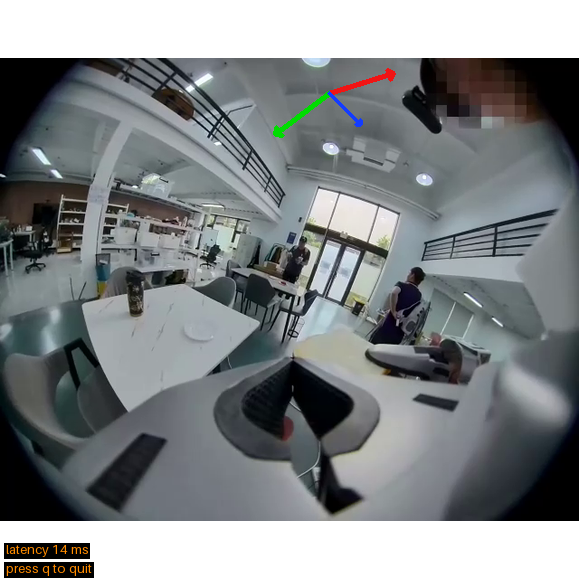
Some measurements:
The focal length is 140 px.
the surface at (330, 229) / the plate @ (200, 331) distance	5.41 metres.
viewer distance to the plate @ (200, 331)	0.51 metres.
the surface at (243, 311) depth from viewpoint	2.18 metres.
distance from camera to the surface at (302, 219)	4.80 metres.
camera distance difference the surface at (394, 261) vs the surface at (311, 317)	1.14 metres.
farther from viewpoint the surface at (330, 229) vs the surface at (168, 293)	The surface at (330, 229).
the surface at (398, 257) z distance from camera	4.20 metres.
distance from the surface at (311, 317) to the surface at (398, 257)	4.12 metres.
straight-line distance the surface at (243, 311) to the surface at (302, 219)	4.23 metres.
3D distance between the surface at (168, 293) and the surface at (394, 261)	5.92 metres.
